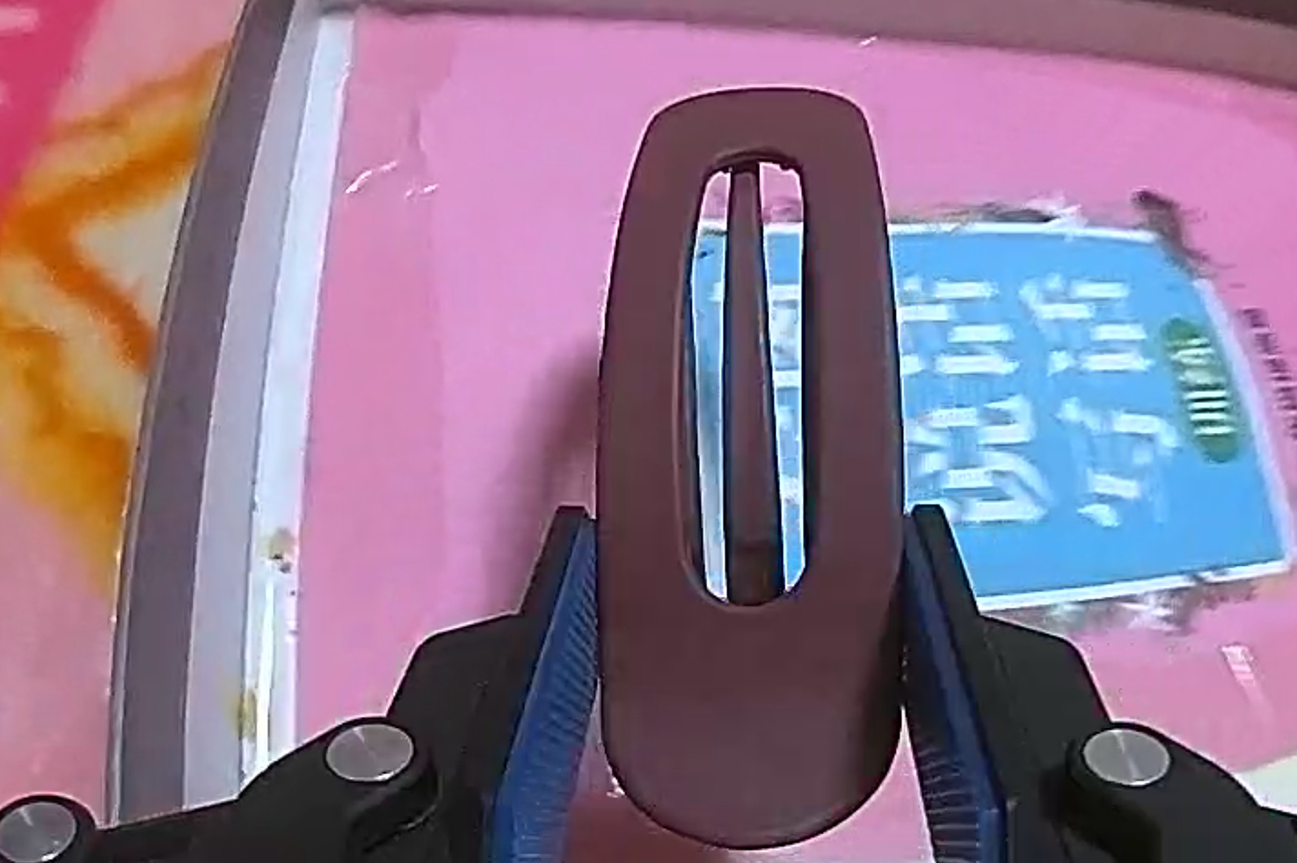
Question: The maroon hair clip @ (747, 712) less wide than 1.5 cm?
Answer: no

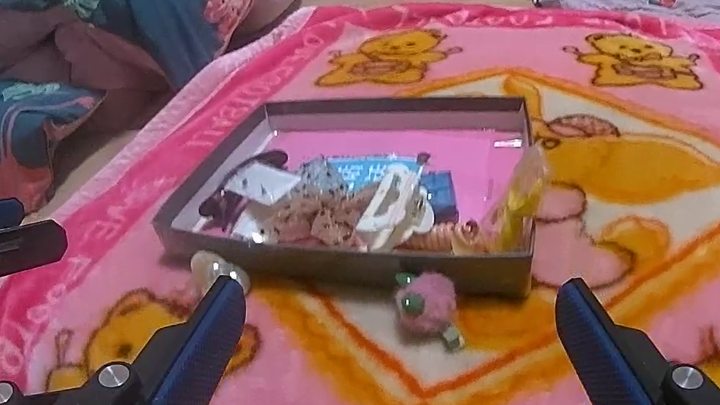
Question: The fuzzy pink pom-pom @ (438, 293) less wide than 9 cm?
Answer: yes

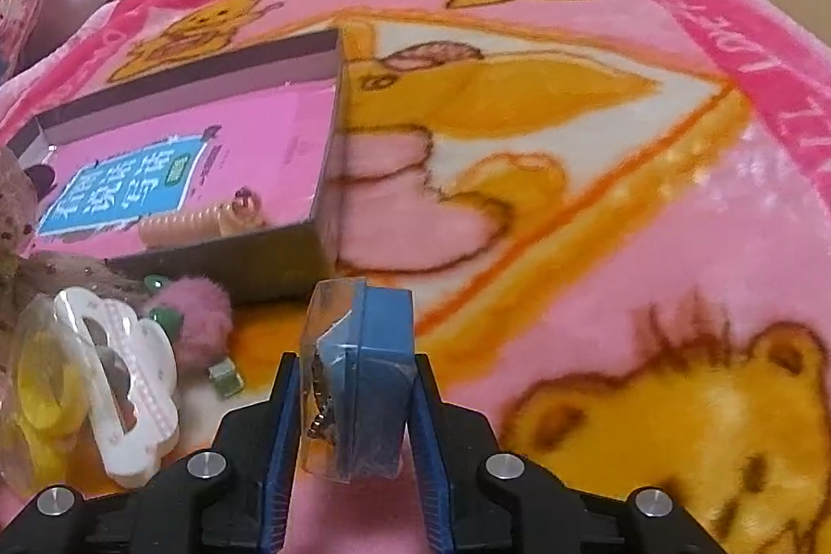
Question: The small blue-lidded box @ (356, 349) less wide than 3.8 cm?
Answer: yes

